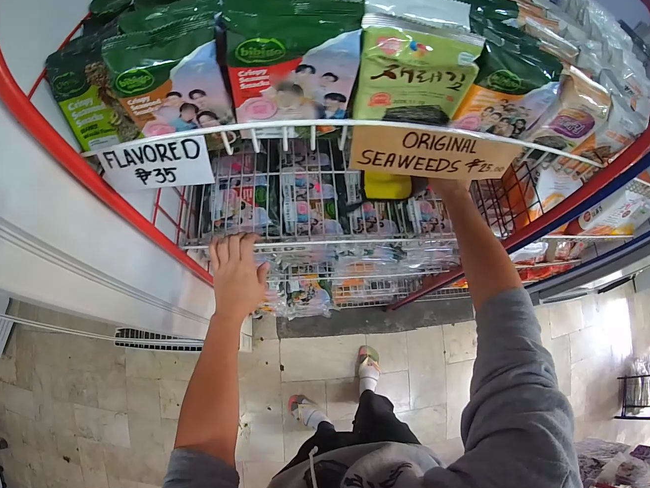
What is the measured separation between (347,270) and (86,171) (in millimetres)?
703

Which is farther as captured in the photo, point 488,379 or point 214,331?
point 214,331

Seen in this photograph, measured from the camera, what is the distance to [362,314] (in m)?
1.40

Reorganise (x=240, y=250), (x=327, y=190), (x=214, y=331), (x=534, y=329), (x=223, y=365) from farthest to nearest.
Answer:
1. (x=327, y=190)
2. (x=240, y=250)
3. (x=214, y=331)
4. (x=223, y=365)
5. (x=534, y=329)

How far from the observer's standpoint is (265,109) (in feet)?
0.71

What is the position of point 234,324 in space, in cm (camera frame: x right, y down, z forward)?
(-13.5, 12.1, 43.5)

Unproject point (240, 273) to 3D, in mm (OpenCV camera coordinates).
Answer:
(-132, 46, 464)

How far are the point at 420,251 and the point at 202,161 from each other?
56.2cm

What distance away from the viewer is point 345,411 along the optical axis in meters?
1.23

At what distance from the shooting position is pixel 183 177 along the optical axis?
256mm

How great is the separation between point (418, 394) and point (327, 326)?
572 millimetres

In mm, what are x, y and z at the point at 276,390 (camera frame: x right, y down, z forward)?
(-208, 664, 1263)

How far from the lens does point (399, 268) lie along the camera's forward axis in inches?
30.09

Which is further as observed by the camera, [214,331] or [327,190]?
[327,190]

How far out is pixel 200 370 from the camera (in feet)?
1.23

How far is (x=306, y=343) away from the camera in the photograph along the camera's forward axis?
134.9cm

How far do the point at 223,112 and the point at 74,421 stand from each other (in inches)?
75.75

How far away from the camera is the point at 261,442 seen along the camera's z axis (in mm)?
1175

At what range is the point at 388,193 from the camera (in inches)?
22.97

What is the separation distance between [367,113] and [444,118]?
0.07 metres

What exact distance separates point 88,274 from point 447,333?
149.8cm

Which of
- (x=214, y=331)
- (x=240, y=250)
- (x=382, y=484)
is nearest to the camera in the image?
(x=382, y=484)
